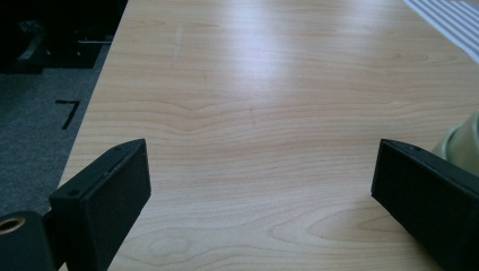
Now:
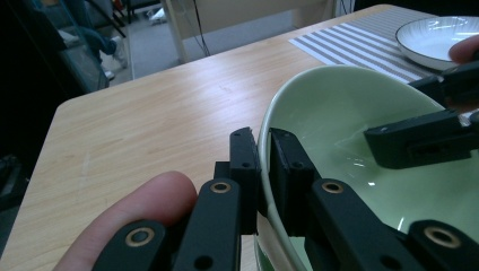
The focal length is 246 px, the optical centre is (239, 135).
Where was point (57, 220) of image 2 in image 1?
[151, 76]
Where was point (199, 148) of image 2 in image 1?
[305, 64]
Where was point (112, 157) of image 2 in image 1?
[208, 39]
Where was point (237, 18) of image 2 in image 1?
out of view
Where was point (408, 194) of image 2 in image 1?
out of view
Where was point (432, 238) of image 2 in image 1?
on the gripper
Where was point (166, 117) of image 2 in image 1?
[267, 23]
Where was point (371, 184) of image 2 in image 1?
out of view
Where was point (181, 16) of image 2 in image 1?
out of view
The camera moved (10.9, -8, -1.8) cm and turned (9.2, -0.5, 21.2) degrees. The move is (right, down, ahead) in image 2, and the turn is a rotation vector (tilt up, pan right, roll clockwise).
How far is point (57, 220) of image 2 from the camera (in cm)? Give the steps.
In image 1: (151, 76)
Lens distortion: small
Without the rotation = (151, 76) rotated by (-9.2, 0.5, -21.2) degrees = (147, 150)
Parallax in x = 147 - 57 = 90 px
Pixels from centre = 147 - 239 = -92 px
Depth = (focal length * move right - pixels from centre * move ahead) / parallax = (246 * 10.9 - (-92) * (-1.8)) / 90 = (2681.4 - 165.6) / 90 = 2515.8 / 90 = 28.0 cm
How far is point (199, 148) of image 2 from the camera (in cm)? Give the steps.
In image 1: (305, 64)
Lens distortion: small
Without the rotation = (305, 64) rotated by (-9.2, 0.5, -21.2) degrees = (283, 86)
Parallax in x = 283 - 199 = 84 px
Pixels from centre = 283 - 239 = 44 px
Depth = (focal length * move right - pixels from centre * move ahead) / parallax = (246 * 10.9 - 44 * (-1.8)) / 84 = (2681.4 - (-79.2)) / 84 = 2760.6 / 84 = 32.9 cm
